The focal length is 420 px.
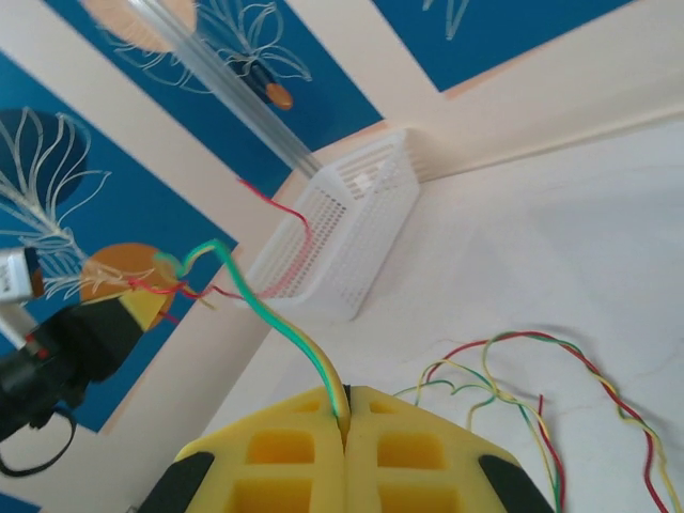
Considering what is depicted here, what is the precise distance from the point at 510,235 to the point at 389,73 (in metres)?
0.301

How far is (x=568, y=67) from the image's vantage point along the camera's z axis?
0.476 meters

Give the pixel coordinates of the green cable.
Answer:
(248, 291)

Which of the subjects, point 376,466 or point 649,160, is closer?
point 376,466

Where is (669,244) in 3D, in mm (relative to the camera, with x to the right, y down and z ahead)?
(281, -11, 354)

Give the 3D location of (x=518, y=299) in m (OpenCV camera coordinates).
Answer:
(0.183, 0.044, 0.429)

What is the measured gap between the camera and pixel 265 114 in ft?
2.817

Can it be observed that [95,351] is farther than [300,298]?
No

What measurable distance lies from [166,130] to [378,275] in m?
0.483

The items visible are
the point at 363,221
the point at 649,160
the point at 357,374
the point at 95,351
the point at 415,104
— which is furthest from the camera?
the point at 415,104

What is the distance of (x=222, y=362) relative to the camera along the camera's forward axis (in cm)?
81.5

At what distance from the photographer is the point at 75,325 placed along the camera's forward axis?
0.332 metres

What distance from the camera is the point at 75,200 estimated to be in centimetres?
69.4

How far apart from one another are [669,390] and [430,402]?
201 mm

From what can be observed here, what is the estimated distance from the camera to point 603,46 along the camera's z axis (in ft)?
1.439

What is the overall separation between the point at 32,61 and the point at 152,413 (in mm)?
618

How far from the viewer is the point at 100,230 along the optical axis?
71.2 cm

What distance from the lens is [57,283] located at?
67.5 centimetres
